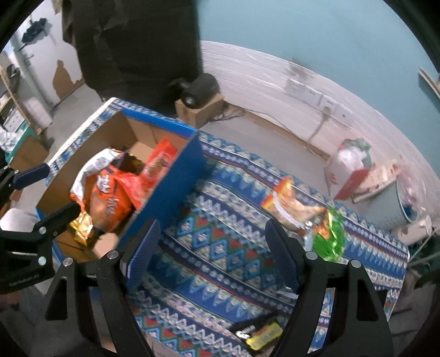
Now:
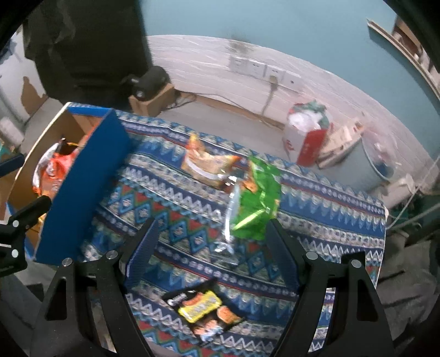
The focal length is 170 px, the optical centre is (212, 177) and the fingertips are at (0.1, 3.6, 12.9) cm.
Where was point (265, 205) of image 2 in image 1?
[335, 253]
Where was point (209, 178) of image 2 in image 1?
[295, 225]
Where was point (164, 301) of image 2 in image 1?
[230, 332]
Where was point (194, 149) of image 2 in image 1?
[290, 197]
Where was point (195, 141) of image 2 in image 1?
[290, 188]
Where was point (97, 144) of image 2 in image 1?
[178, 168]
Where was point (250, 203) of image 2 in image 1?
[320, 248]
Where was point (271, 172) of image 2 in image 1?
[339, 221]
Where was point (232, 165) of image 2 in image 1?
[316, 215]
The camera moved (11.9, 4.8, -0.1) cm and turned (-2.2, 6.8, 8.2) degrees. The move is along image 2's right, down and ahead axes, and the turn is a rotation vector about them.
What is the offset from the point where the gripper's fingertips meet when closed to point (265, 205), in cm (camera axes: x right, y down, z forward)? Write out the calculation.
Match in image 1: (335, 253)
Lens distortion: too large to triangulate
Depth by eye ~ 24.1 cm
Right of the camera ~ 7.8 cm
Down from the camera ~ 4.2 cm
Offset = (right, down, depth) - fingertips = (7.8, 4.2, 24.1) - (0.1, 3.6, 12.9) = (7.7, 0.6, 11.2) cm
Would closing now pinch that exact spot? no
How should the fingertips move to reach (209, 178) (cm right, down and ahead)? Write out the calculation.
Match in image 1: (295, 225)
Lens distortion: too large to triangulate
Depth by eye ~ 26.4 cm
Right of the camera = (x - centre x) * depth / focal length = (209 - 212) * 26.4 / 170 = -0.5 cm
Down from the camera = (y - centre y) * depth / focal length = (178 - 177) * 26.4 / 170 = 0.2 cm
Offset = (right, down, depth) - fingertips = (-0.5, 0.2, 26.4) - (0.1, 3.6, 12.9) = (-0.6, -3.4, 13.5) cm
Would closing now pinch that exact spot? no
